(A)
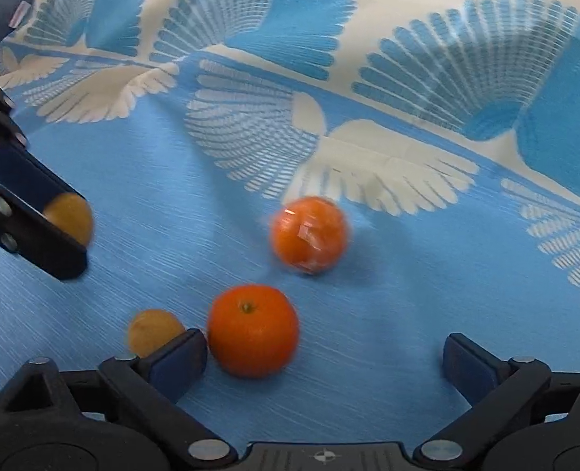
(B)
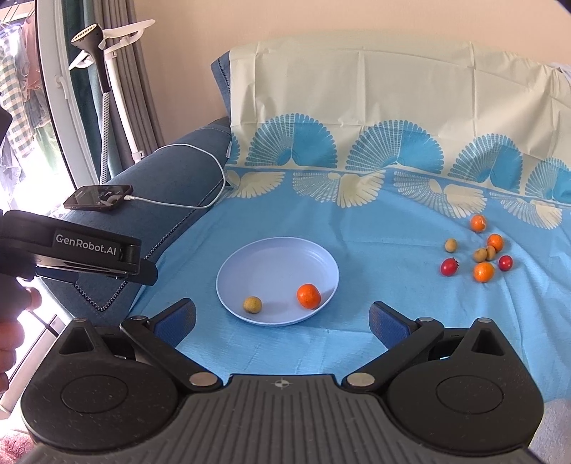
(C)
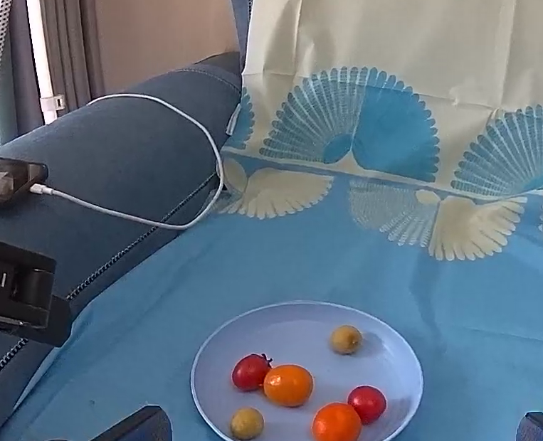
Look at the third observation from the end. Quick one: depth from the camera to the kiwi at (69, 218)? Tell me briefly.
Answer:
About 15.6 cm from the camera.
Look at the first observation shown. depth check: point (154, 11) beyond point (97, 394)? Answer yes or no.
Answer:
Yes.
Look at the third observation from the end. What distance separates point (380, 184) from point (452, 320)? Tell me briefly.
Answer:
approx 12.4 cm
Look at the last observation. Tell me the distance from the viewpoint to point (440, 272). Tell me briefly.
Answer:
Close to 58.2 cm.
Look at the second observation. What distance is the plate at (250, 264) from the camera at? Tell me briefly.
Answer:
About 46.0 cm from the camera.
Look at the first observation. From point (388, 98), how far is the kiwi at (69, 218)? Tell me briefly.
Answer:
They're about 25.3 cm apart.
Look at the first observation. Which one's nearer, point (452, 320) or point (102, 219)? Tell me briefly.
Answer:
Point (452, 320) is nearer the lens.
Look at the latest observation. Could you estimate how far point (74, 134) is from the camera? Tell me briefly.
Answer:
It's 58.6 cm away.
